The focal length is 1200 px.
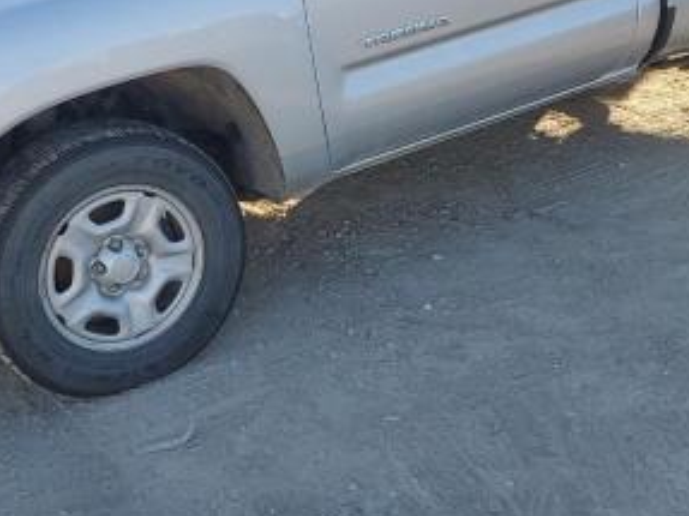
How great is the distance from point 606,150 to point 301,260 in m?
1.58

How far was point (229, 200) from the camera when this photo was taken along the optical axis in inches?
139

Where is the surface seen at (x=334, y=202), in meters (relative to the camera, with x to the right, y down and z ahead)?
(-0.04, -0.22, 4.73)

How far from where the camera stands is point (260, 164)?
3.64m

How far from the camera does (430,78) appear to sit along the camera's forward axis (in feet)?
12.4

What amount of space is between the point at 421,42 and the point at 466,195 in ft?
3.60

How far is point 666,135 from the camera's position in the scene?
522cm

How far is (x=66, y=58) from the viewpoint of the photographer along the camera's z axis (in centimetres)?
306

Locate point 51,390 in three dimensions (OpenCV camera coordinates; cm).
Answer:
(-83, 37, 342)

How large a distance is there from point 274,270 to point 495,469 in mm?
1391

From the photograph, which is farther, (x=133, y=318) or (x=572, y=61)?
(x=572, y=61)

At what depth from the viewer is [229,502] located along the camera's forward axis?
306cm

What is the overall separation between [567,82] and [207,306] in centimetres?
156

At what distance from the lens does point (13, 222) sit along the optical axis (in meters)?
3.18

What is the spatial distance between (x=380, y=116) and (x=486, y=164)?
4.49 feet

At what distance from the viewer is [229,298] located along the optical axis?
3641 mm

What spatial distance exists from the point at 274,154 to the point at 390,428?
0.88 m

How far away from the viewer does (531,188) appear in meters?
4.76

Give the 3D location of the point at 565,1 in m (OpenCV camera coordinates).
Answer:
(0.76, -0.88, 4.06)
